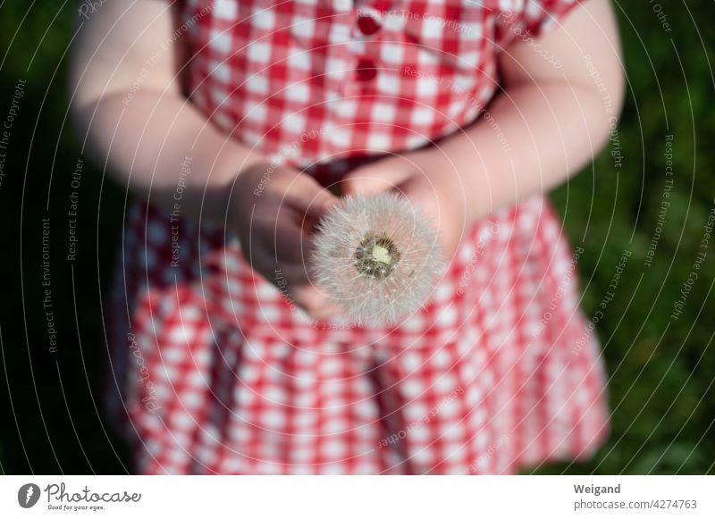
Q: I'm wondering whether the white seed puff is less wide than 2.7 inches.
A: yes
Q: For my lab report, what is the width of the dandelion center?
A: 0.6 inches
Q: Camera distance of the dandelion center?
A: 15.3 inches
